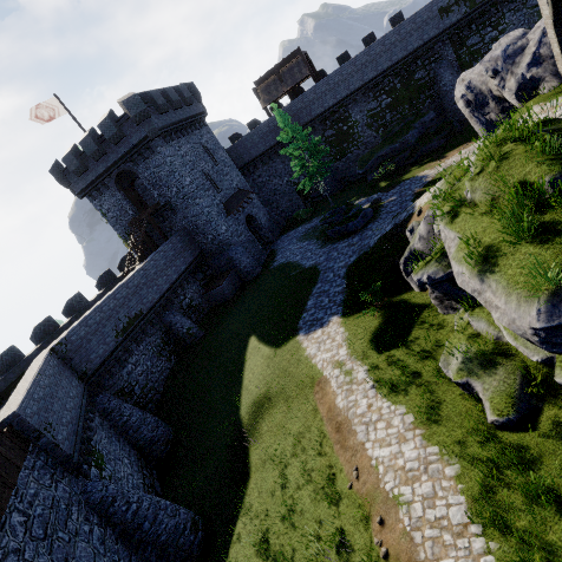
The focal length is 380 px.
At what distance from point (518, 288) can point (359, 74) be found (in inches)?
1414

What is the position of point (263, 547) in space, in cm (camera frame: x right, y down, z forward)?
(-58, 932, 1313)

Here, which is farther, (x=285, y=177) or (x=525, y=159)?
(x=285, y=177)

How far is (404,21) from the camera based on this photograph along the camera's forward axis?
33.9 metres

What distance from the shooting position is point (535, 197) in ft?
26.5

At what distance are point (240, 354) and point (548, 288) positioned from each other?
18.6 meters

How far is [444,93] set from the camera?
35.5 metres

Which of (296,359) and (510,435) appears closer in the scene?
(510,435)

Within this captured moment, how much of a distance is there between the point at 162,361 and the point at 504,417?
73.9 ft

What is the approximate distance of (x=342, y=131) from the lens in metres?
40.3

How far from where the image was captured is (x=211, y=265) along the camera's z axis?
1390 inches

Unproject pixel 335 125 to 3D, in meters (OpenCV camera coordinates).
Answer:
(5.87, -16.47, 40.13)

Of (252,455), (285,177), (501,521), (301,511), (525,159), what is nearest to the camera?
(501,521)

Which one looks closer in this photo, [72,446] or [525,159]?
[525,159]

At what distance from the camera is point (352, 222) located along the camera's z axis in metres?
27.0

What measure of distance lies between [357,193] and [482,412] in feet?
93.6

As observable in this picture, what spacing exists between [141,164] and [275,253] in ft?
45.3

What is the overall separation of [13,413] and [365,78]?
38.2 metres

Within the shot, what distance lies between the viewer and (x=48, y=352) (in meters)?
20.0

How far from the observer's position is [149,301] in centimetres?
2743

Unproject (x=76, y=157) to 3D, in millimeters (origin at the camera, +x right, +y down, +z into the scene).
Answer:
(-17056, -10305, 32135)

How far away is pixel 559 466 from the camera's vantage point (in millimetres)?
8143

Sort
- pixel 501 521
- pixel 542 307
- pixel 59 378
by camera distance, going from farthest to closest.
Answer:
pixel 59 378 > pixel 501 521 > pixel 542 307
